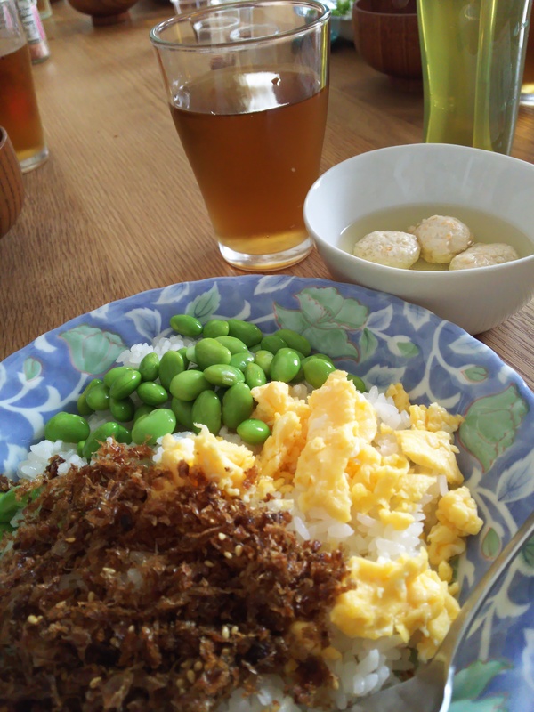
sensor-to-green edamame bean at (67, 427) distance ... 0.28 m
spatial distance the green edamame bean at (67, 427) to the spot at (489, 300) ... 0.13 m
camera-to-spot at (335, 305) distance ... 0.30 m
camera range to the spot at (436, 78) ... 0.35 m
